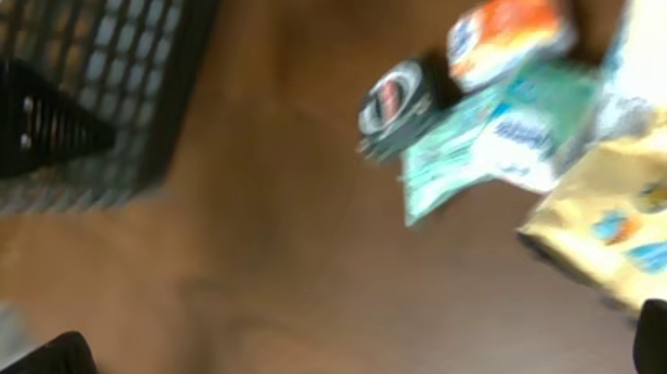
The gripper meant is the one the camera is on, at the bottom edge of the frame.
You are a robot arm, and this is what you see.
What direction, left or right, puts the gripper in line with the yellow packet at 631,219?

right

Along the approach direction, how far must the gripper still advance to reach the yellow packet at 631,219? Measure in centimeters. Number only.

13.0

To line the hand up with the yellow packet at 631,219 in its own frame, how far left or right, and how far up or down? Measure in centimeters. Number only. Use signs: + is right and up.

(12.3, -4.6)

